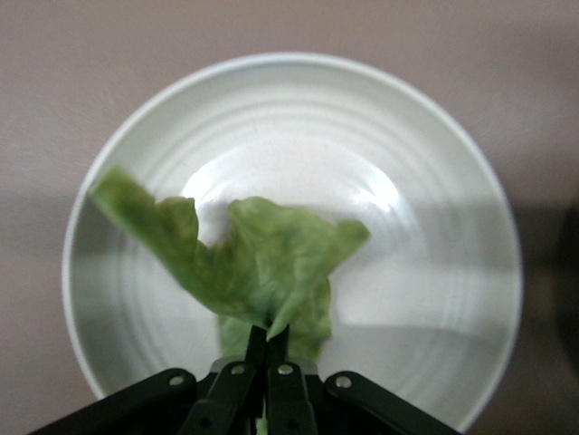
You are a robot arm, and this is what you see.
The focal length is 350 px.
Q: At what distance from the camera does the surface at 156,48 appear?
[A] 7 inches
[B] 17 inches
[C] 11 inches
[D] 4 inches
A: A
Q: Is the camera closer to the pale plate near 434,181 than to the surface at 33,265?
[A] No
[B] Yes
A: B
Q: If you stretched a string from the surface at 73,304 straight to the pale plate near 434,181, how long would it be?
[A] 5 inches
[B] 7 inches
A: B
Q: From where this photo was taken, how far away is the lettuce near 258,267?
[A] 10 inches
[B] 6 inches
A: B
